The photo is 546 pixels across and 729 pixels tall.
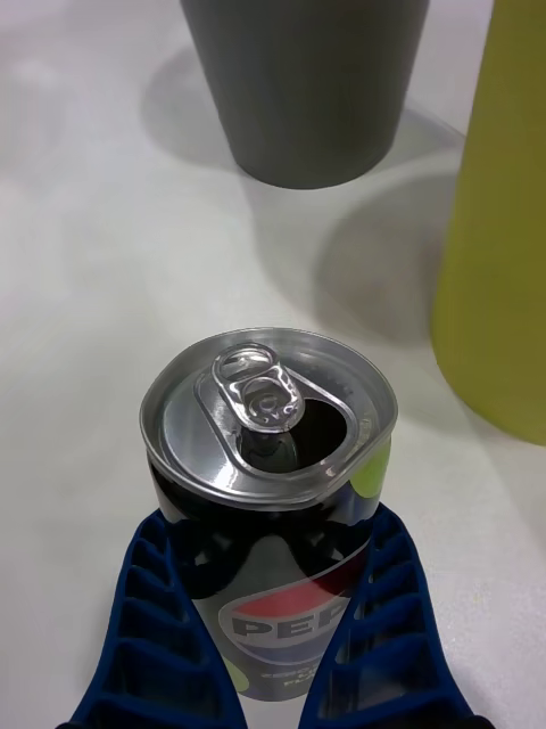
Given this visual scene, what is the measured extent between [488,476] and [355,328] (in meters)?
0.129

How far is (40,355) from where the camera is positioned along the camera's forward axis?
331mm

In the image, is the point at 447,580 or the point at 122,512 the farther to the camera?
the point at 122,512

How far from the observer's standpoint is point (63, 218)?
39.8 centimetres

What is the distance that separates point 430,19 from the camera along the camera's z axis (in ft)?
1.548

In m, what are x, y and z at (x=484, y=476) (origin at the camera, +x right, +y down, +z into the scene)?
(0.130, 0.065, 0.267)

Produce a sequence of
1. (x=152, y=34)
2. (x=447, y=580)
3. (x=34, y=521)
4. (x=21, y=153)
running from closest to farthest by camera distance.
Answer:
(x=447, y=580) < (x=34, y=521) < (x=21, y=153) < (x=152, y=34)

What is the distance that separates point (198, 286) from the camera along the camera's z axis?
352 mm

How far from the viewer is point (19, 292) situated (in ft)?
1.183

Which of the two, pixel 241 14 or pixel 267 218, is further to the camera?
pixel 267 218

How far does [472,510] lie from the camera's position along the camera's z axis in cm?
25.9

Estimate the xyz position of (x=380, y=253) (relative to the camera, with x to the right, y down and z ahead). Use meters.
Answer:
(0.087, -0.089, 0.348)

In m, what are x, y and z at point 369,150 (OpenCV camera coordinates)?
(0.083, -0.178, 0.364)

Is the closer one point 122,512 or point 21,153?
point 122,512

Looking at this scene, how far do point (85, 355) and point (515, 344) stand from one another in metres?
0.278

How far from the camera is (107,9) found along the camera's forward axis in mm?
553

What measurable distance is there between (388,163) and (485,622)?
0.349 meters

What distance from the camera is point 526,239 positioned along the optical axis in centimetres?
16.1

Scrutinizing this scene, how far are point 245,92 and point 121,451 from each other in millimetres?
264

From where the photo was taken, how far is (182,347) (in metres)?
0.327

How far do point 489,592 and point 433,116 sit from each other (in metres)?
0.392

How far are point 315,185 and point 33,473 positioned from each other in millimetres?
310

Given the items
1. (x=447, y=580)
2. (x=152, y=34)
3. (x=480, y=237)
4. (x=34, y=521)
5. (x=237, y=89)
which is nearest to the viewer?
(x=480, y=237)
